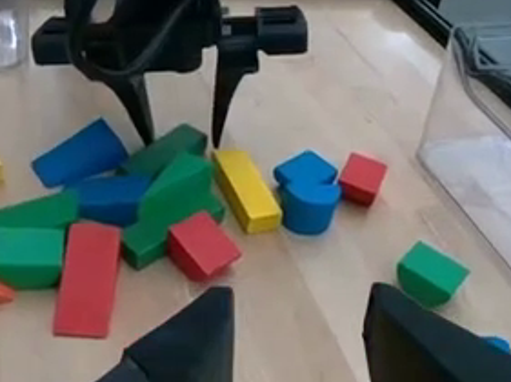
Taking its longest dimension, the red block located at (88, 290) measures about 6.5 cm.
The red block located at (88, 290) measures 3.0 cm across.
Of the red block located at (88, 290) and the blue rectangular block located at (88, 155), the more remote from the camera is the blue rectangular block.
